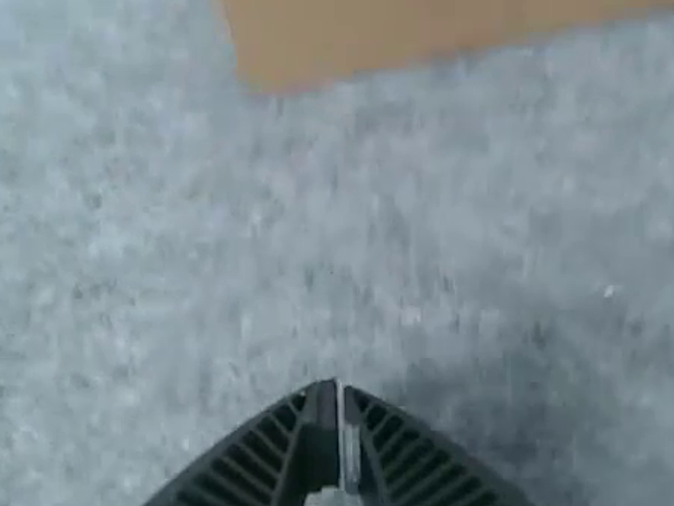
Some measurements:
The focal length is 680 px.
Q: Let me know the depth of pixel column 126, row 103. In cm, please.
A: 27.4
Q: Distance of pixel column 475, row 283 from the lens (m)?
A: 0.212
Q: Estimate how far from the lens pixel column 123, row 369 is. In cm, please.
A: 20.6
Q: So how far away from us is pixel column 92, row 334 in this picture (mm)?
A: 214
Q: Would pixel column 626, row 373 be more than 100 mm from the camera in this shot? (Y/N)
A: Y
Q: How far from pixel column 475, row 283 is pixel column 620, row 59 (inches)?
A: 4.7
